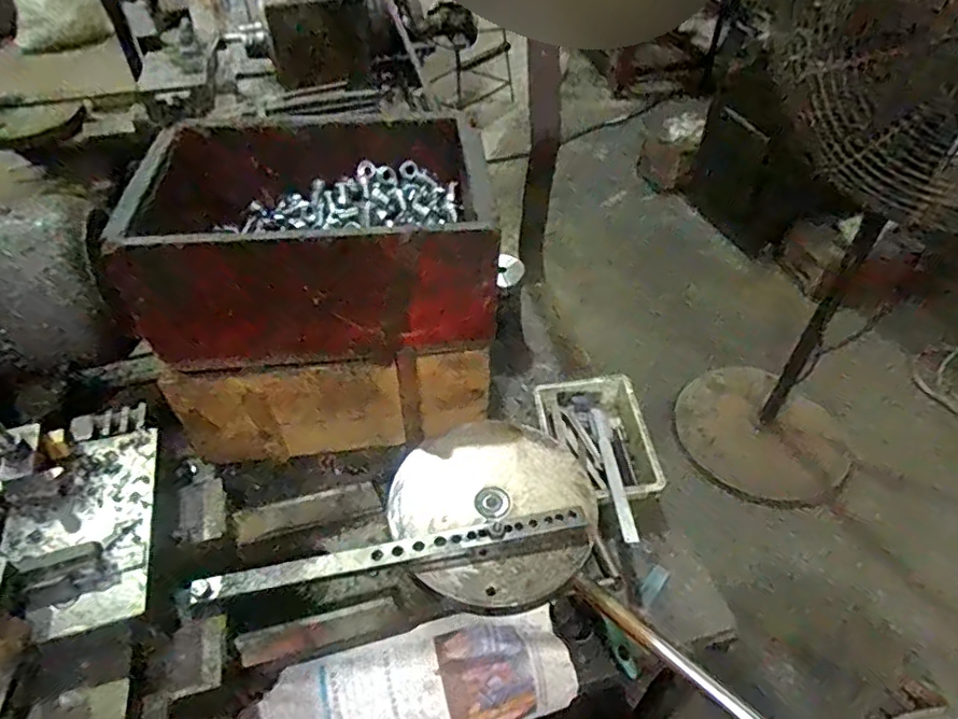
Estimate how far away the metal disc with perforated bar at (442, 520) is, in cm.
55.8
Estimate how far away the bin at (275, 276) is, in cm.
66.2
